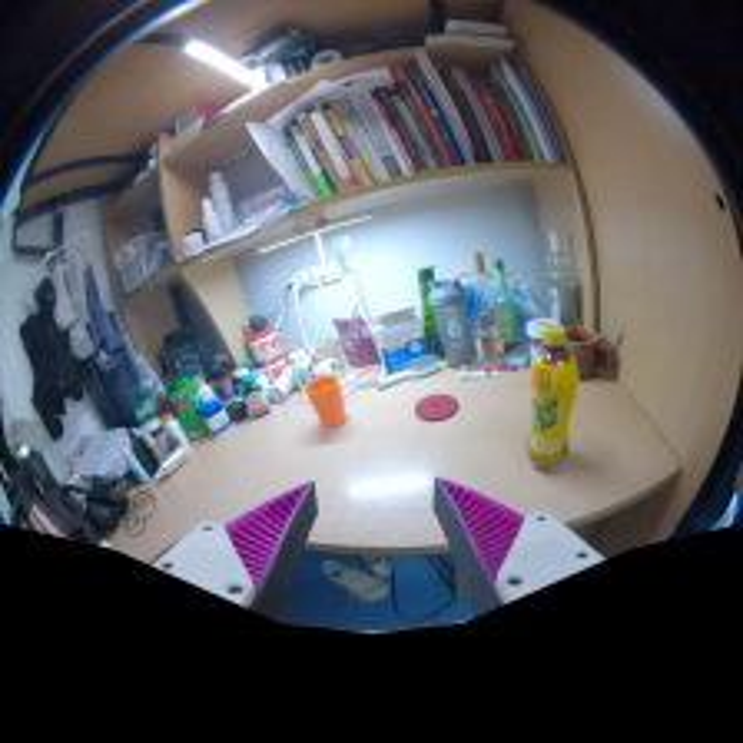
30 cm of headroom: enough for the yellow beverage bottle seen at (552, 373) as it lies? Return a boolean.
true
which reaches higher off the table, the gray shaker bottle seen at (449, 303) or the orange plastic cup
the gray shaker bottle
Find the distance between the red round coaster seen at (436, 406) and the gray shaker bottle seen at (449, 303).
approximately 24.1 cm
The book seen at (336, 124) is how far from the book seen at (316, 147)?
approximately 7.4 cm
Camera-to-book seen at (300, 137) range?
approximately 48.6 cm
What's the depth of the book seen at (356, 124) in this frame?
approximately 46.1 cm
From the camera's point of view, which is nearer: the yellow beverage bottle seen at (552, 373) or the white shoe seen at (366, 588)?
the yellow beverage bottle
